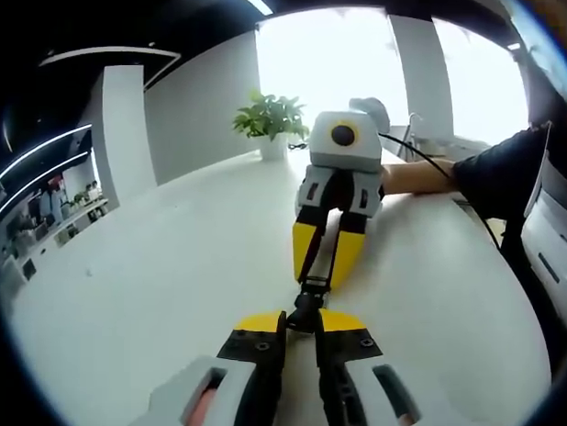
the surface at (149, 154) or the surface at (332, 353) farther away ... surface at (149, 154)
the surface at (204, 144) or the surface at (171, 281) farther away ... surface at (204, 144)
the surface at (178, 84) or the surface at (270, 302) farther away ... surface at (178, 84)
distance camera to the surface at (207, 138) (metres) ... 2.5
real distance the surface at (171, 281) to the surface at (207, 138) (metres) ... 2.8
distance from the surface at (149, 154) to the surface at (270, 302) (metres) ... 3.1
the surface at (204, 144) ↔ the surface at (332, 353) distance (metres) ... 3.0
